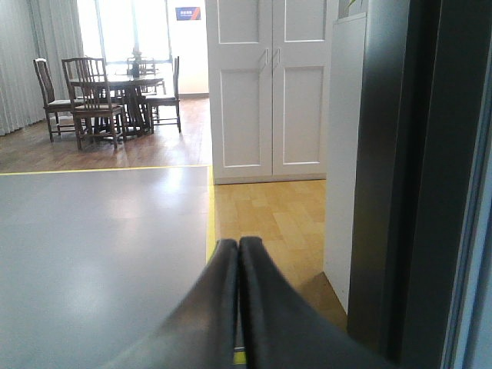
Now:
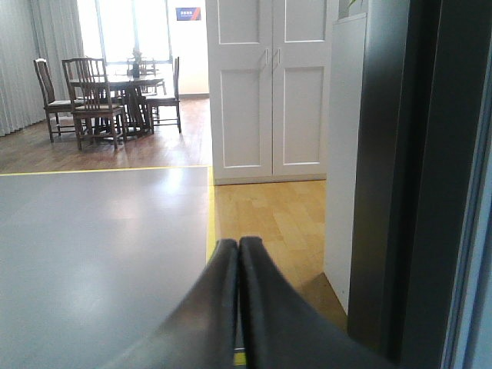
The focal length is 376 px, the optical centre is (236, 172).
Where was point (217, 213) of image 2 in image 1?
[217, 212]
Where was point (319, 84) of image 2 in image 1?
[319, 84]
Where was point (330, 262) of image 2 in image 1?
[330, 262]
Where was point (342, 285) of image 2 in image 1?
[342, 284]
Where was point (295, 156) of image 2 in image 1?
[295, 156]
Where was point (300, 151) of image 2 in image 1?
[300, 151]
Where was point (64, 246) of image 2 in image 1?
[65, 245]
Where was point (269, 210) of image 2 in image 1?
[269, 209]
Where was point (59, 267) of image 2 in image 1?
[59, 267]
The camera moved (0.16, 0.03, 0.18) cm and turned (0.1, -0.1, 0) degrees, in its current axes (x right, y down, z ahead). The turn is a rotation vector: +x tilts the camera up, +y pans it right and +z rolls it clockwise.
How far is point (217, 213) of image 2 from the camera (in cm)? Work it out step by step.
Match in image 1: (217, 212)
Lens distortion: small
Without the rotation = (217, 212) rotated by (-0.1, 0.1, 0) degrees = (218, 213)
Shift in x = 218 - 217 = 1 px, too small to triangulate
Depth by eye ≈ 228.0 cm
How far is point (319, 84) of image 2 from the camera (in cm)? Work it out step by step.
Match in image 1: (319, 84)
Lens distortion: small
Without the rotation = (319, 84) rotated by (-0.1, 0.1, 0) degrees = (320, 85)
Shift in x = 320 - 319 = 1 px, too small to triangulate
Depth by eye ≈ 253.9 cm
